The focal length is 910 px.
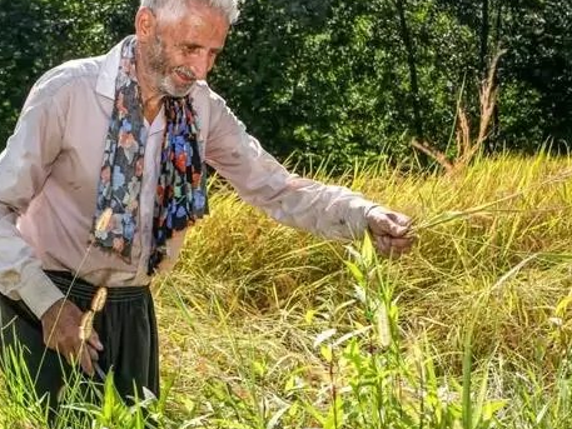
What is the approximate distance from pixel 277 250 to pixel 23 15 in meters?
18.4

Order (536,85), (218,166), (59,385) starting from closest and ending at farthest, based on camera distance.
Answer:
(59,385), (218,166), (536,85)

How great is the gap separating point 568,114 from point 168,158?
21.8m

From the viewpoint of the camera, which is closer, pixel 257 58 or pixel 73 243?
pixel 73 243

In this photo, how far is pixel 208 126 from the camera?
2.94m

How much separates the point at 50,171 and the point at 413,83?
68.1 feet

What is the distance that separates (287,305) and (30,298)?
2114 millimetres

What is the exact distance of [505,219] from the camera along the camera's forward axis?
15.0ft

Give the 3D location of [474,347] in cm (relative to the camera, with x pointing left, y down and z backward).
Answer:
(-71, 50, -350)

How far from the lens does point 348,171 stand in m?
6.16

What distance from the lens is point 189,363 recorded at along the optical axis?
10.2ft

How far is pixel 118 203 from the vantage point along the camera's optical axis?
2545mm

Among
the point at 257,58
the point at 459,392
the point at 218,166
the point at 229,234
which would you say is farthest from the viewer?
the point at 257,58

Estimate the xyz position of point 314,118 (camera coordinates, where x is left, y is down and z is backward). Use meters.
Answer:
(-0.61, -2.09, -19.74)

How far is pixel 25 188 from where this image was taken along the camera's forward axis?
7.93 feet

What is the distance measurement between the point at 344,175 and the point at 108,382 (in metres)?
4.26

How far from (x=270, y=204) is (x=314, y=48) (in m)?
18.4

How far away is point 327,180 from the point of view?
557 cm

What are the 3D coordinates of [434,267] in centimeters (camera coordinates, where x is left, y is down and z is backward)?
(-68, 24, -422)

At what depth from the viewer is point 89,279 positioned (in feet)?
8.62

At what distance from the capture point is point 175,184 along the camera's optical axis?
2.73m

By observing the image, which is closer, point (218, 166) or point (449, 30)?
point (218, 166)

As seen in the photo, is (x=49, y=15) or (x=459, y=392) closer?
(x=459, y=392)
